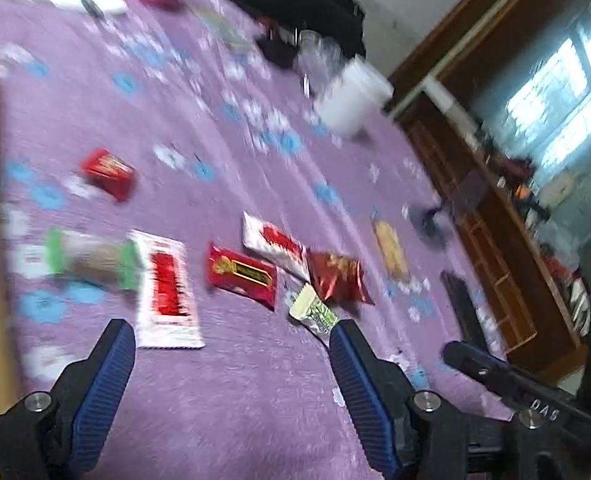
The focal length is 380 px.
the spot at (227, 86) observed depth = 419 mm
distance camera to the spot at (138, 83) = 309 mm
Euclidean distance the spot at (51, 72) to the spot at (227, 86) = 219 mm
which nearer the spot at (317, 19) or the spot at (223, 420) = the spot at (223, 420)
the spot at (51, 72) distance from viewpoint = 241 mm
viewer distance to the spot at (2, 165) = 173 mm
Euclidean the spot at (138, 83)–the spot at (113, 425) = 293 mm
